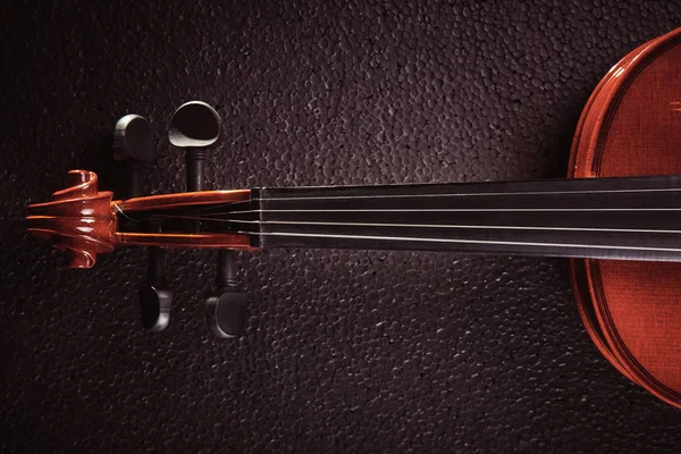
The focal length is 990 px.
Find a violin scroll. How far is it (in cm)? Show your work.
Position in the image: (76, 219)
Opposite edges: (72, 170), (81, 267)
Apparent size = sqrt((81 - 72)**2 + (267 - 170)**2) = 97 px
Physical size ~ 4.1 cm
Distance from the camera = focal length * physical size / apparent size = 990 * 4.1 / 97 = 41.8 cm
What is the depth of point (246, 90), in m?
0.491
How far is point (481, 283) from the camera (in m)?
0.481
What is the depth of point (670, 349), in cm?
41.8
